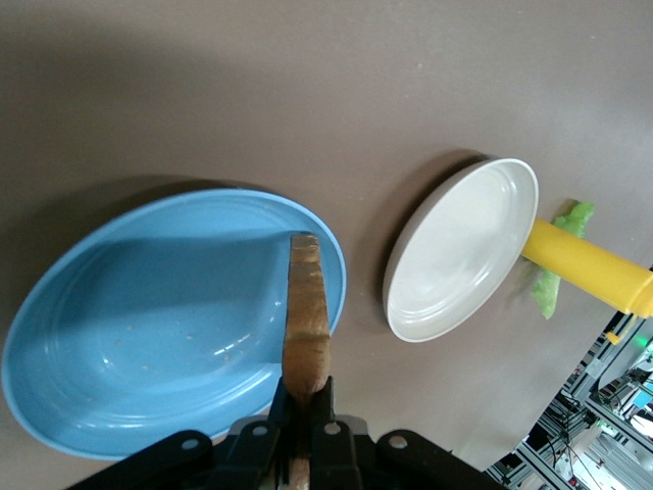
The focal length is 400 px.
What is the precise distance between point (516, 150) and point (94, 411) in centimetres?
40.4

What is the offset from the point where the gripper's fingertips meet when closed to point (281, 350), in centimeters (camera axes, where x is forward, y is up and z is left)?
(15.5, -1.9, 2.9)

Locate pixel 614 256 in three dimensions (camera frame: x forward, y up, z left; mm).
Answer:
(413, -8, -300)

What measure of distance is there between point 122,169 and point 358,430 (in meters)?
0.160

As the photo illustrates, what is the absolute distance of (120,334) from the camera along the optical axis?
23.0 centimetres

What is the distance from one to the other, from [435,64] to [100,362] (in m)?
0.285

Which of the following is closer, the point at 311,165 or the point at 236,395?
the point at 311,165

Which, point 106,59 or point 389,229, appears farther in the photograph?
point 389,229

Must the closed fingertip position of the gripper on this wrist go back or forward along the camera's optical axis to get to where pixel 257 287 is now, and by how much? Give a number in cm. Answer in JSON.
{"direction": "forward", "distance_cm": 11.0}

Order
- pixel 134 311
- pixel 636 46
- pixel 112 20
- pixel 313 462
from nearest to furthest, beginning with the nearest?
1. pixel 313 462
2. pixel 112 20
3. pixel 134 311
4. pixel 636 46

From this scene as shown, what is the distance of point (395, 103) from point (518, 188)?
18.5 centimetres

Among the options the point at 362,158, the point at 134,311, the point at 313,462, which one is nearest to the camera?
the point at 313,462

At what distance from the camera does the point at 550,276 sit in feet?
1.793

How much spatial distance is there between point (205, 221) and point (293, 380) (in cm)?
11.7

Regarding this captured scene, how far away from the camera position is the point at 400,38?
0.242 metres

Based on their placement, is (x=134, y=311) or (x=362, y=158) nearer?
(x=134, y=311)

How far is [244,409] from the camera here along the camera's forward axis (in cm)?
30.6

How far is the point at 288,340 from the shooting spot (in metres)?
0.147

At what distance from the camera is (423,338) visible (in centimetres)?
41.2

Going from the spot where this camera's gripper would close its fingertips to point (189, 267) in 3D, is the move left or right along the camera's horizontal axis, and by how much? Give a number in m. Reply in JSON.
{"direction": "left", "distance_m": 0.073}

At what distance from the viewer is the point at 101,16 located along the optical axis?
158mm

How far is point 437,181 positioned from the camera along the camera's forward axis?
1.096ft

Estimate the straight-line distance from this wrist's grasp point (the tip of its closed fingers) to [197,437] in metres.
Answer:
0.059

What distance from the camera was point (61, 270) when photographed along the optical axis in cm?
17.6

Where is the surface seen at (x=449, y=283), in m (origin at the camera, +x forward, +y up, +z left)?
(0.427, -0.036, -0.129)

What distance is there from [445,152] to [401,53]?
0.099 metres

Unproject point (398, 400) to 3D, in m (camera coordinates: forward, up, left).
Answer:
(0.527, -0.202, -0.091)
